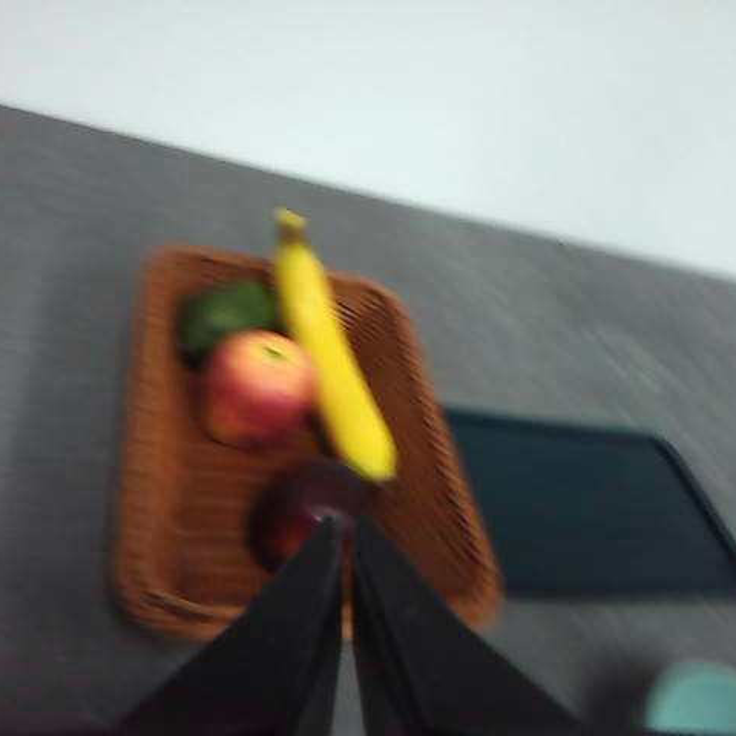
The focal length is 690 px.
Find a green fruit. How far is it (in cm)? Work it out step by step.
Position in the image: (227, 313)
Edges: (176, 341), (270, 293)
Span in pixels = sqrt((270 - 176)^2 + (341 - 293)^2) = 106 px
Actual span ≈ 7.3 cm
Distance from the camera = focal length * actual span / span in pixels = 690 * 7.3 / 106 = 47.5 cm
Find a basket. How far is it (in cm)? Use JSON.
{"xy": [158, 522], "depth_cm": 35.0}
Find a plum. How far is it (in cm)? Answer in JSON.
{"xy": [301, 506], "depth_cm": 35.1}
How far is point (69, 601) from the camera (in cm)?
34.6
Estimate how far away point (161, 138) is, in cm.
71.1
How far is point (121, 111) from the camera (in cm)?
68.4
